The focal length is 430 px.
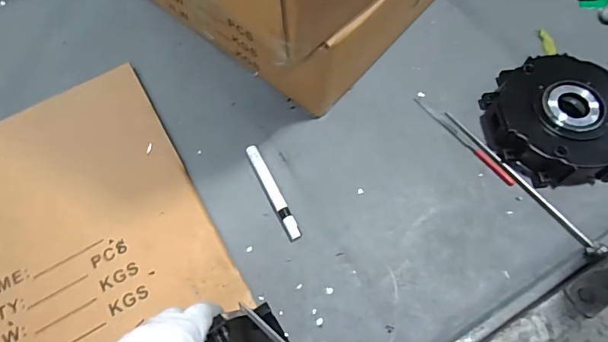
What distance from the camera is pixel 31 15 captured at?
27.73 inches

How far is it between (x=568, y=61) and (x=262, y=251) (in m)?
0.482

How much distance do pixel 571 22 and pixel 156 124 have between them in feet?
2.146

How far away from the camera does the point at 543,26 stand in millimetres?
683

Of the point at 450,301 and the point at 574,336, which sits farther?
the point at 574,336

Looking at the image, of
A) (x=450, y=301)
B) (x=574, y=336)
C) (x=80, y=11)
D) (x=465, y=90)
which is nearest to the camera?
(x=450, y=301)

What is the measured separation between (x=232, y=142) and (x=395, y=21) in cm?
28.6

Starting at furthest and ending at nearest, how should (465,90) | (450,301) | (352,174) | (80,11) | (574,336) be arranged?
(574,336) → (80,11) → (465,90) → (352,174) → (450,301)

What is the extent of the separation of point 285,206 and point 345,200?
79 mm

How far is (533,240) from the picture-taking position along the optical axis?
547mm

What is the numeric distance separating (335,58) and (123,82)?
0.332 m

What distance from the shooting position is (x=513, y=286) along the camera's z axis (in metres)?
0.522

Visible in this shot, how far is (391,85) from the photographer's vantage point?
0.633m

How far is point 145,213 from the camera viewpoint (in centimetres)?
55.2

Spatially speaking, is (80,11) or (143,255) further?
(80,11)

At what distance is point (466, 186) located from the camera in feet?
1.905

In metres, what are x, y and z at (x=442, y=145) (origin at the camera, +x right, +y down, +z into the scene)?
(0.191, -0.035, 0.601)

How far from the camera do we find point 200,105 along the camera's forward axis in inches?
24.79

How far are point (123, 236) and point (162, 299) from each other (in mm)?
98

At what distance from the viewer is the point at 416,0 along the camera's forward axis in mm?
614

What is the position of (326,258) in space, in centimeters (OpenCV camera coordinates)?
(2.8, 10.9, 53.8)

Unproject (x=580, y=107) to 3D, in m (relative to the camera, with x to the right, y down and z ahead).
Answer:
(0.362, -0.084, 0.579)
